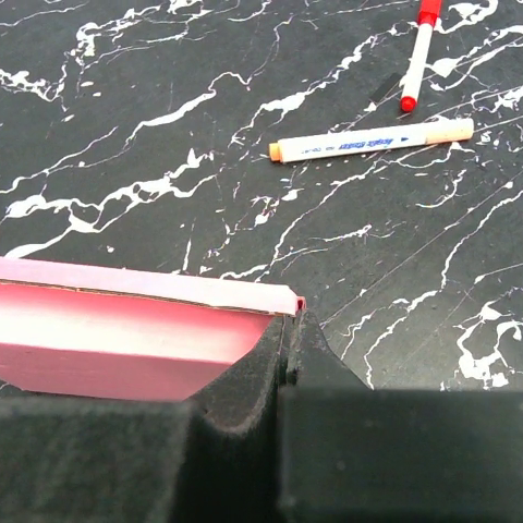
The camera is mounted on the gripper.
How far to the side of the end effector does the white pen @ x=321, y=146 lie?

The horizontal offset in the image from the tool tip to the white pen @ x=321, y=146 is 12 mm right.

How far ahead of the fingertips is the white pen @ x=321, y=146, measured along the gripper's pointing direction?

In the pointing direction, the distance still to close between the jaws and the white pen @ x=321, y=146 is 145 mm.

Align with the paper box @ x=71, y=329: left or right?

From the hand's current position, the paper box @ x=71, y=329 is to the left.

